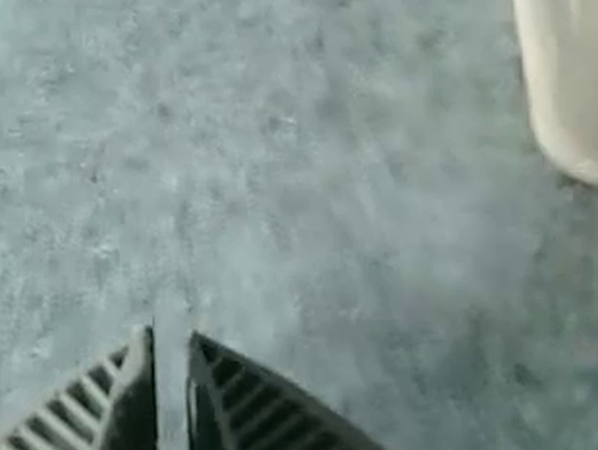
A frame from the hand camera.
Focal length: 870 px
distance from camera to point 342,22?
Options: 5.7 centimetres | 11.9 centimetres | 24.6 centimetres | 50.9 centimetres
24.6 centimetres
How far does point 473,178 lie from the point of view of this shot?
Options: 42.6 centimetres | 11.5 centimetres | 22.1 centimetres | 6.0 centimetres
22.1 centimetres
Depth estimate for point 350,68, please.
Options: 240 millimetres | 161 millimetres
240 millimetres
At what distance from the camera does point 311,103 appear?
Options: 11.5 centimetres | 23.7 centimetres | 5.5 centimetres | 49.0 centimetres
23.7 centimetres
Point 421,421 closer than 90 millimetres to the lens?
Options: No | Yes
No
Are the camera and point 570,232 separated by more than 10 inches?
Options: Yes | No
No
